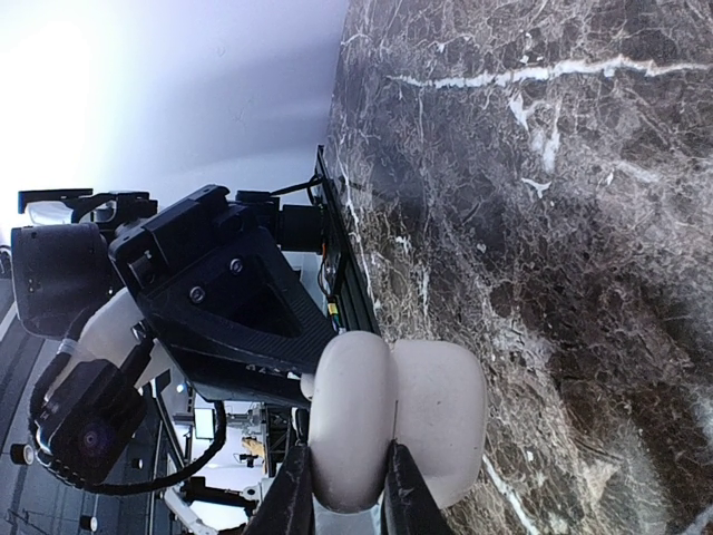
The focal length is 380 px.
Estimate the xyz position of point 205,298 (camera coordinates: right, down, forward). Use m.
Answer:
(-0.057, 0.012, 0.148)

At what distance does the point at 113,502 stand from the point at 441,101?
15.276 ft

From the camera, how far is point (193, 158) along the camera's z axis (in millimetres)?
619

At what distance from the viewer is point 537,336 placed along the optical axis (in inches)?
5.19

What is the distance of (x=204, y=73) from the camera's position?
53.1 cm

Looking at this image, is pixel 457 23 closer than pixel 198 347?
No

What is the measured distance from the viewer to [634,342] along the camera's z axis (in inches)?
3.46

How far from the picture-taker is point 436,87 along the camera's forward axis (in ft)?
0.708

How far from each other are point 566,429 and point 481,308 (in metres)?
0.073

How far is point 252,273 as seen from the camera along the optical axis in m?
0.162

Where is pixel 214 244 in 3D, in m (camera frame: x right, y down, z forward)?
(-0.059, -0.011, 0.165)

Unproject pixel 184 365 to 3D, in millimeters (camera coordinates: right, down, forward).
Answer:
(-74, 44, 160)

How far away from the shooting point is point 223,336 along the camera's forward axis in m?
0.131

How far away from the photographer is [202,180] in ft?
2.120

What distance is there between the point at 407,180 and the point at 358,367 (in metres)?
0.196

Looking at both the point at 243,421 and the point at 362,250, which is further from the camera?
the point at 243,421

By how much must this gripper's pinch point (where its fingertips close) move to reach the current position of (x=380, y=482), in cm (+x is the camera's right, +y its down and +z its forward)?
(0.8, 0.2, -0.8)

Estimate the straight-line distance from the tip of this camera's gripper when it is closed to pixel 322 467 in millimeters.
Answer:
11

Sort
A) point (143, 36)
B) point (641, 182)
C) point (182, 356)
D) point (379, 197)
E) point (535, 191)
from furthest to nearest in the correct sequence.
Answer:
point (143, 36), point (379, 197), point (182, 356), point (535, 191), point (641, 182)

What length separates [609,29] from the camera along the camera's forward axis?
0.288ft

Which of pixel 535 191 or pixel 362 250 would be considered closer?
pixel 535 191

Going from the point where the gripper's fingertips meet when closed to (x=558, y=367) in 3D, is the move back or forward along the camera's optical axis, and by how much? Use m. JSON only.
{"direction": "forward", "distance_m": 0.026}

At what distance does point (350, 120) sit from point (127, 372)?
1.246ft

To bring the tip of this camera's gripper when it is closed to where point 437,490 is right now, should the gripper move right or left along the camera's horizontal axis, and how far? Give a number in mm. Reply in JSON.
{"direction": "right", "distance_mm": 26}

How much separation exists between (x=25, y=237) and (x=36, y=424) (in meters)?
0.110

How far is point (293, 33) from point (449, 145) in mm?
449

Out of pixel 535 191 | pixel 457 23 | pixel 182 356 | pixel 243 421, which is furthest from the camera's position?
pixel 243 421
